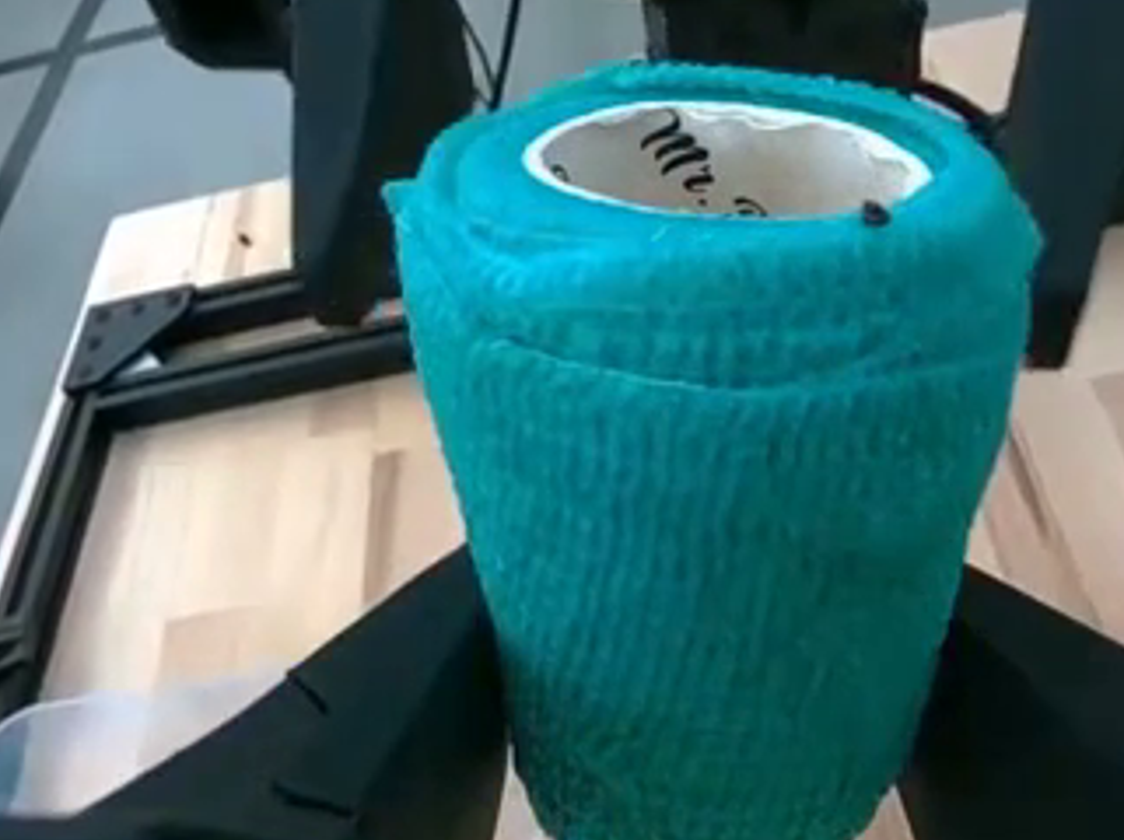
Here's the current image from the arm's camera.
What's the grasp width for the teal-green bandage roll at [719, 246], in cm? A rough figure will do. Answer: 4 cm
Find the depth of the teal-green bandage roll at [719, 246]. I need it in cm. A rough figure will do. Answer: 6 cm
